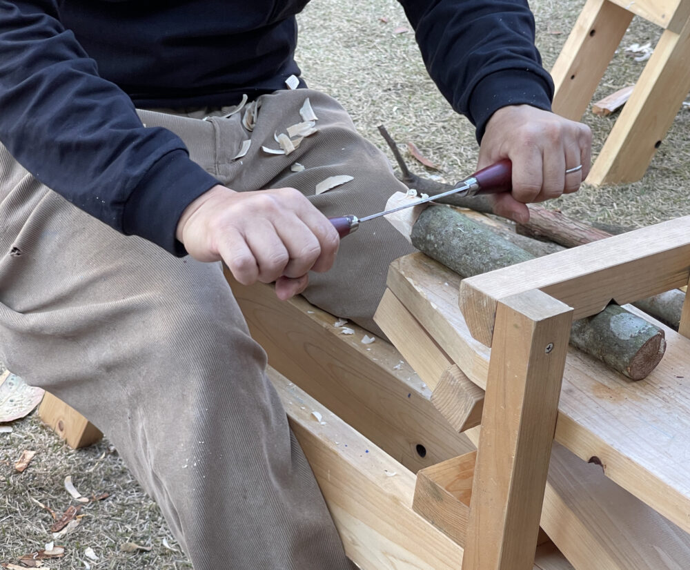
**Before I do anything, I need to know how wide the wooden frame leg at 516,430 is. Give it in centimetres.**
4.7 centimeters

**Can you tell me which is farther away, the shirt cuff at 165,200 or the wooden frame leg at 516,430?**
The shirt cuff

